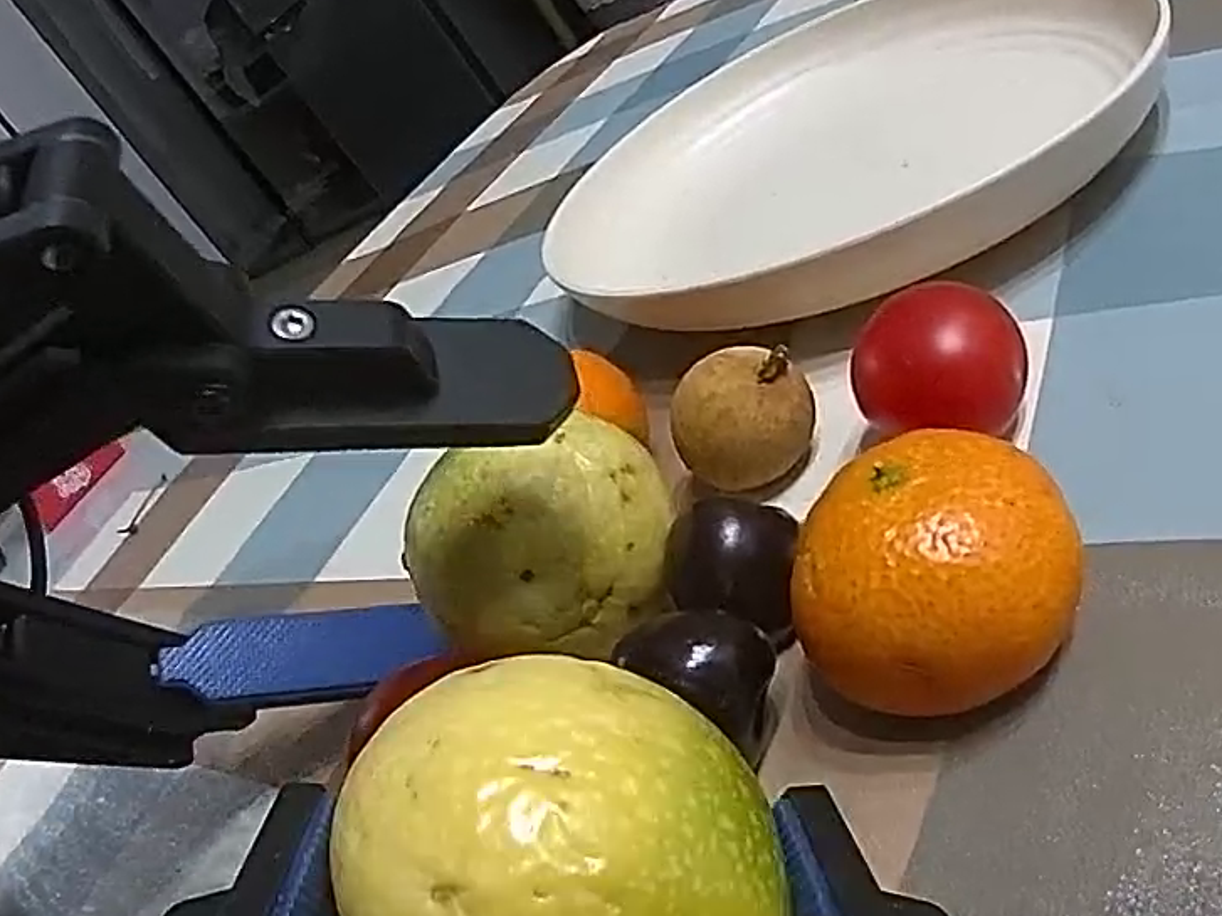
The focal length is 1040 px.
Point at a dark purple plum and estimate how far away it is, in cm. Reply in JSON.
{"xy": [733, 545], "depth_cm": 15.1}
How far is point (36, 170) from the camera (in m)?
0.097
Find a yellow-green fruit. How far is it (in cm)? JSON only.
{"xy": [555, 864], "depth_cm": 9.8}
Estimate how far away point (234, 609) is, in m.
0.314
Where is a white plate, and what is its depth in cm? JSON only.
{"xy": [910, 128], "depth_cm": 27.9}
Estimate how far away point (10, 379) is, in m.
0.110
